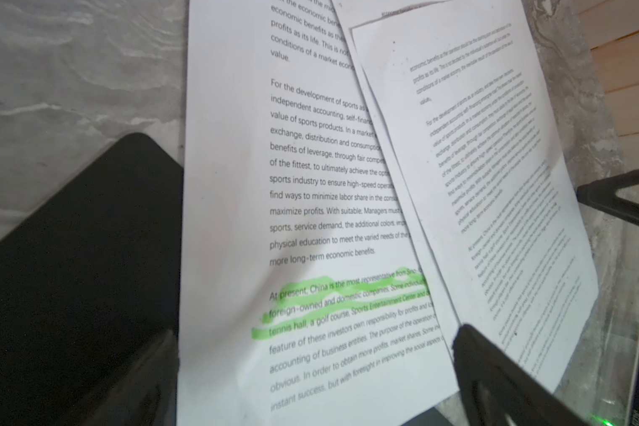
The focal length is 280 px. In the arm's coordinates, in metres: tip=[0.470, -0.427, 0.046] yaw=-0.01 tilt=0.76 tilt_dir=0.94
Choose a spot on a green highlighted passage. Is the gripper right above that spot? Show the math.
Green highlighted passage: at (334, 301)
Where the gripper would land: (278, 319)
Gap right in the picture: about 0.029 m
Gap up in the picture: about 0.002 m
Picture right, in the arm's axes = (cos(yaw), sin(yaw)) = (cos(-0.01), sin(-0.01)) = (1.000, -0.010)
Picture up, in the arm's axes = (-sin(yaw), cos(yaw)) = (0.010, 1.000)
Move = gap right * picture right + gap up * picture up = 0.029 * (1.000, -0.010) + 0.002 * (0.010, 1.000) = (0.029, 0.002) m
Goal = tip + move = (0.470, -0.427) + (0.029, 0.002) = (0.499, -0.425) m
Length of the move = sqrt(0.029^2 + 0.002^2) = 0.029 m
Lined up (within 0.02 m)? 0.029 >= 0.02, so no
